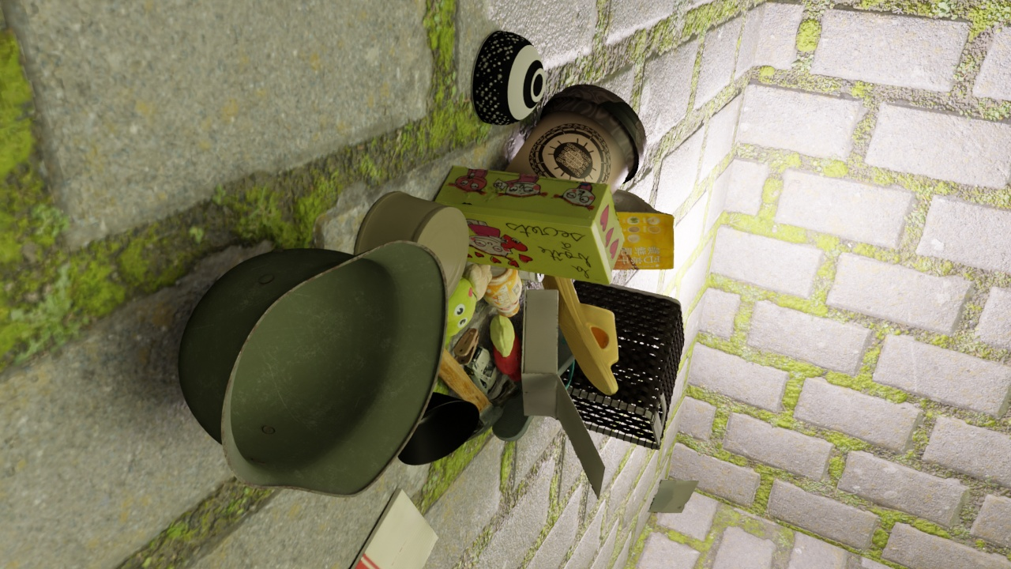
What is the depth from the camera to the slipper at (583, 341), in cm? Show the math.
Edge pixels: (563, 277), (614, 394)
True span across the view ≈ 22.1 cm
Apparent span = √((614 − 563)² + (394 − 277)²) = 128 px
Focal length ≈ 720 px
Depth = focal length × true span ÷ apparent span = 720 × 22.1 ÷ 128 = 124.3 cm
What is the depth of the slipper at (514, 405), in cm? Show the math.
Edge pixels: (566, 345), (498, 439)
True span across the view ≈ 21.2 cm
Apparent span = √((566 − 498)² + (439 − 345)²) = 116 px
Depth = focal length × true span ÷ apparent span = 720 × 21.2 ÷ 116 = 131.6 cm
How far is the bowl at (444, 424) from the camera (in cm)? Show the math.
Edge pixels: (450, 396), (413, 465)
True span across the view ≈ 10.8 cm
Apparent span = √((450 − 413)² + (465 − 396)²) = 78 px
Depth = focal length × true span ÷ apparent span = 720 × 10.8 ÷ 78 = 99.7 cm
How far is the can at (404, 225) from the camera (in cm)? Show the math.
Edge pixels: (364, 217), (466, 262)
True span across the view ≈ 12.9 cm
Apparent span = √((466 − 364)² + (262 − 217)²) = 111 px
Depth = focal length × true span ÷ apparent span = 720 × 12.9 ÷ 111 = 83.7 cm
